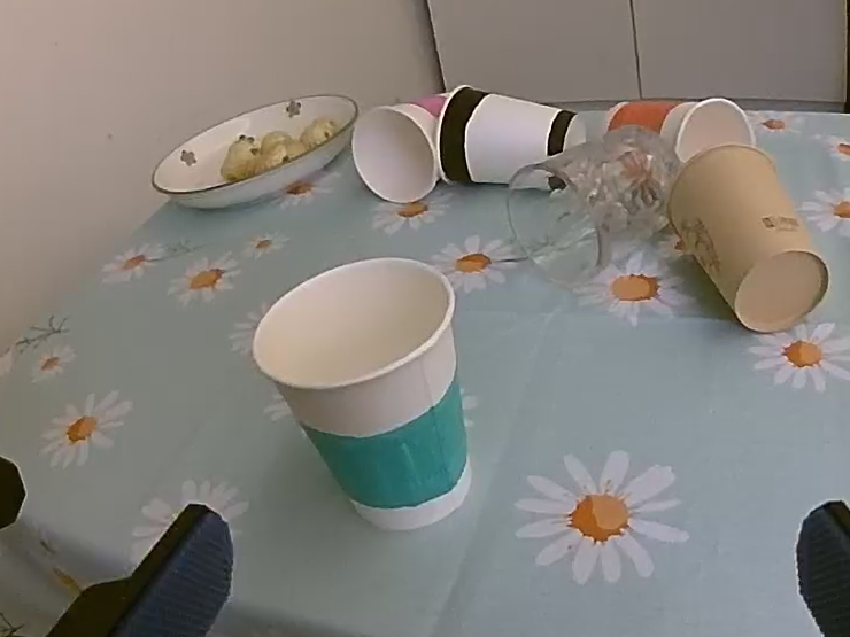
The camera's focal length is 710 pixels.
If a flashlight at the tan paper cup at x=738, y=223 were aimed straight at the white cup at x=355, y=347, which way across the photo would its beam point, left or right?
Answer:
Left.
When the white cup at x=355, y=347 and the tan paper cup at x=738, y=223 are slid together sideways, which edge of the white cup at x=355, y=347 makes contact, left or right?
Answer:
Right.
